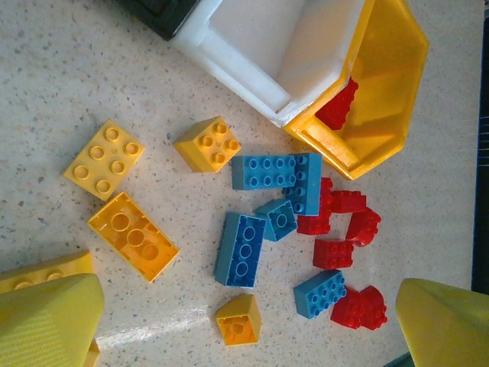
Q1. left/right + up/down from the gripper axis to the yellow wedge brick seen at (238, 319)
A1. 0.009 metres left, then 0.157 metres down.

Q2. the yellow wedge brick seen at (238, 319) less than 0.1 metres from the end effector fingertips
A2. No.

